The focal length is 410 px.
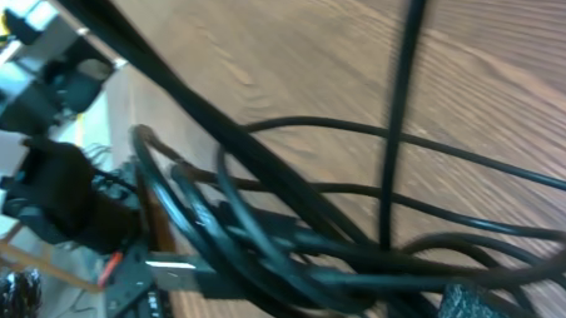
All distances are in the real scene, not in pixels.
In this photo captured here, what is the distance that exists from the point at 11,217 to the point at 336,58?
0.378m

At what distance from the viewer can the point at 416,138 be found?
0.348 metres

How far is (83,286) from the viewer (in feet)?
6.735

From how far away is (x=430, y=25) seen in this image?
1.356 feet

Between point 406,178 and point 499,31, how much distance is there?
15.5 centimetres

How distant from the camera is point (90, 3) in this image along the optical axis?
0.260 feet

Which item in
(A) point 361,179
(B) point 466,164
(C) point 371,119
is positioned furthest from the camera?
(C) point 371,119

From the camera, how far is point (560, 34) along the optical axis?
0.329m

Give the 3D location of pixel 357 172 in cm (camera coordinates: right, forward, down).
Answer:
(6.4, 36.3, 1.1)

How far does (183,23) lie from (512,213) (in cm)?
72.9

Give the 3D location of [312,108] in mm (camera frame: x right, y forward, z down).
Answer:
(31, 444, -55)

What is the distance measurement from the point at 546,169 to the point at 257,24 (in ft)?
1.523

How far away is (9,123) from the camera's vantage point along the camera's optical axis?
11.141 ft

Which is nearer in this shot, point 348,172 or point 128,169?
point 348,172

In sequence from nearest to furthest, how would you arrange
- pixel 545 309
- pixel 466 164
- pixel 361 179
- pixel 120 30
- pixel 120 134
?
pixel 120 30 → pixel 545 309 → pixel 466 164 → pixel 361 179 → pixel 120 134

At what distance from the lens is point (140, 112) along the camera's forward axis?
706mm

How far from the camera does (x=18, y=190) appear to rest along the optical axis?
35.0 centimetres

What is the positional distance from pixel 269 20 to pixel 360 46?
0.207 metres

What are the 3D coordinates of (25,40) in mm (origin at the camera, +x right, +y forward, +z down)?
(-880, 1293, -405)

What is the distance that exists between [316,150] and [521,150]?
0.564 feet

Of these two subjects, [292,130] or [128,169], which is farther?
[128,169]

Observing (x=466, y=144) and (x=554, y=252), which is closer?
(x=554, y=252)

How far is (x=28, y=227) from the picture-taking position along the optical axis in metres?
0.369
